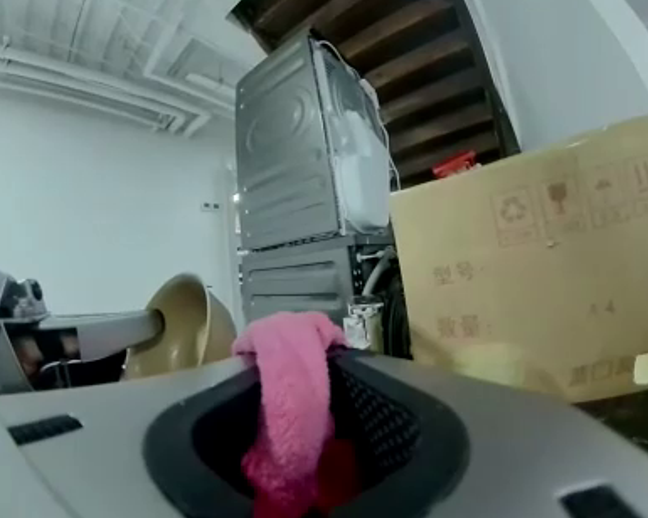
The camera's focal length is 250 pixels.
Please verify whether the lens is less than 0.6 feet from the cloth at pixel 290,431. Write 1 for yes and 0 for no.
1

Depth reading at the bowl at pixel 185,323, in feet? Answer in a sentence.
The depth is 0.7 feet.

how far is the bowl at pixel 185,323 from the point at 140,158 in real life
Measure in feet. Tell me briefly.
Best guess: 7.9 feet.

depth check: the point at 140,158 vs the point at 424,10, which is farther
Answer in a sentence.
My answer is the point at 140,158.

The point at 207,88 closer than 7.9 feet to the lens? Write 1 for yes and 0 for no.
1

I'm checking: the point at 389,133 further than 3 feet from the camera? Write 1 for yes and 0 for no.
1

